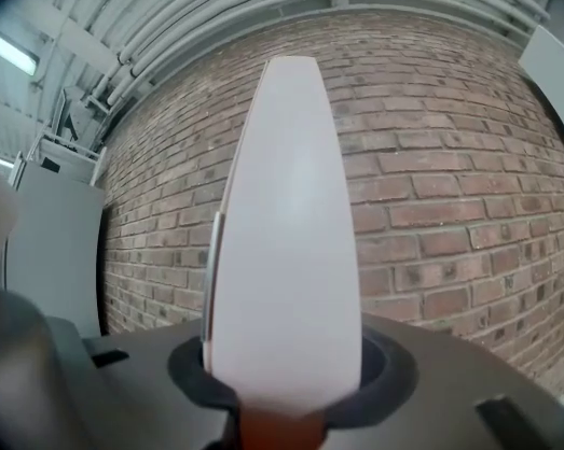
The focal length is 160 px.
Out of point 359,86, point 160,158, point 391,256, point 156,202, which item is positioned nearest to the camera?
point 391,256

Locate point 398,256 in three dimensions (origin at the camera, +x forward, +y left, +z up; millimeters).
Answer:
(254, -213, -58)

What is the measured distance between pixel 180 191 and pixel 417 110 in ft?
2.351

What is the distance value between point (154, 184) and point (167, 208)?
0.572ft

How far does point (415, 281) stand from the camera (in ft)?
0.767

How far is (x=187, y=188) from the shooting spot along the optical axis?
0.471 meters

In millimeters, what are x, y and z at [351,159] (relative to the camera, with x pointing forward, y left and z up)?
(320, -147, 142)

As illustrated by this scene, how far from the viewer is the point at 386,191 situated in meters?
0.284

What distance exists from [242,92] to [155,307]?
2.632 feet

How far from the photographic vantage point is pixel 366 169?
1.003 feet

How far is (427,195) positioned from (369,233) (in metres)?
0.148

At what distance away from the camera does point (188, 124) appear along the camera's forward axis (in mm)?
563

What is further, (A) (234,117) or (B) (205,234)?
(A) (234,117)

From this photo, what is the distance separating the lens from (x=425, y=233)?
0.798 feet

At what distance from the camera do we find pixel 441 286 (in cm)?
21.2

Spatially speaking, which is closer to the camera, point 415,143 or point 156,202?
point 415,143

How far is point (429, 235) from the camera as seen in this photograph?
0.240 m

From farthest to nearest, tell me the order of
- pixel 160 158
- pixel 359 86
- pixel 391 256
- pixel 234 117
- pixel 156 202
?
1. pixel 160 158
2. pixel 156 202
3. pixel 234 117
4. pixel 359 86
5. pixel 391 256

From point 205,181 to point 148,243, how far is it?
32.6cm

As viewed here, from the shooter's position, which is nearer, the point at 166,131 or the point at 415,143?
the point at 415,143

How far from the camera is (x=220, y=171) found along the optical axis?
0.435 meters

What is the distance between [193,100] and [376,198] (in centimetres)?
85.8

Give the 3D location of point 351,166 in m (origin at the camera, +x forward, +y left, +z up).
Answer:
(0.318, -0.145, 0.126)
